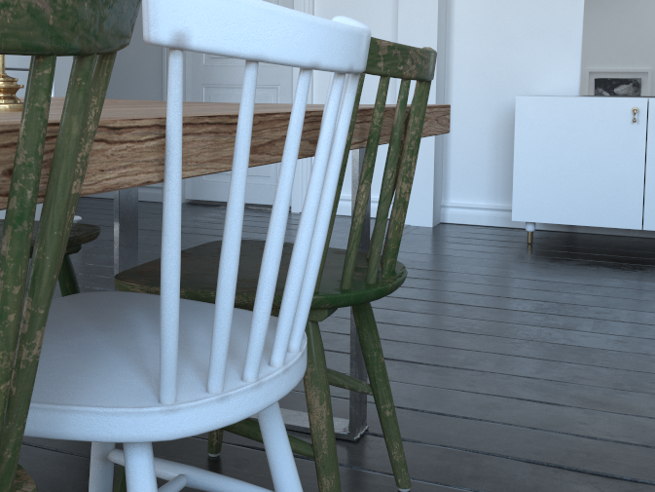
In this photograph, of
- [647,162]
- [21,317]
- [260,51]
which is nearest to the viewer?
[21,317]

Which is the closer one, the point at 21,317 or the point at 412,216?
the point at 21,317

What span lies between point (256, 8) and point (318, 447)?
78cm

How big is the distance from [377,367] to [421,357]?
0.90 metres

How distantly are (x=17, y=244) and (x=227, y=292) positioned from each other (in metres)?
0.33

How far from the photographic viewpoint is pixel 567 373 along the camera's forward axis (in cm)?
234

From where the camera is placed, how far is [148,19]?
2.31ft

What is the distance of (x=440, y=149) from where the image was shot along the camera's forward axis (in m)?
4.80

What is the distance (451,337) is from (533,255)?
1469 millimetres

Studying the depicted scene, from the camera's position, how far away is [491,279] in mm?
3477

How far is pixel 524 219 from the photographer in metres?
4.20

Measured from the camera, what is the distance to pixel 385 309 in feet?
9.80

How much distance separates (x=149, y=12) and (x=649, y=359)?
2.14 meters

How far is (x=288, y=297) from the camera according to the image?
936 millimetres

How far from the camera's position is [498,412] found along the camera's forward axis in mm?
2057

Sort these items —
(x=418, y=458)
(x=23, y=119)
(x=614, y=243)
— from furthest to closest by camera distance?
(x=614, y=243), (x=418, y=458), (x=23, y=119)

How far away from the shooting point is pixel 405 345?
2574 mm

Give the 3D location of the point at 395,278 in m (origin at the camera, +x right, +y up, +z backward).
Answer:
(0.11, -0.05, -1.41)

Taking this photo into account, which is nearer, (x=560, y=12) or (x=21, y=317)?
(x=21, y=317)

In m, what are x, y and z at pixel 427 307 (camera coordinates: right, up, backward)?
(0.35, -0.21, -3.02)

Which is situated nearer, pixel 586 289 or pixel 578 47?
pixel 586 289

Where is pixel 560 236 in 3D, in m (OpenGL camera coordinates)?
(1.22, 0.05, -4.53)

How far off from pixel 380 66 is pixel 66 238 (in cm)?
66
